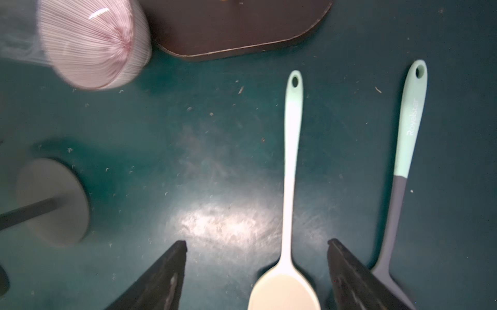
sideways alignment to the grey spatula @ (398, 209): Right: 16 cm.
left or right from the gripper to the cream spatula @ (292, 161): Right.
claw tip to the rack @ (53, 183) distance: 37 cm.
the grey spatula @ (398, 209) distance to camera: 19 cm.
gripper advance needed to reach the cream spatula @ (292, 161): 12 cm.
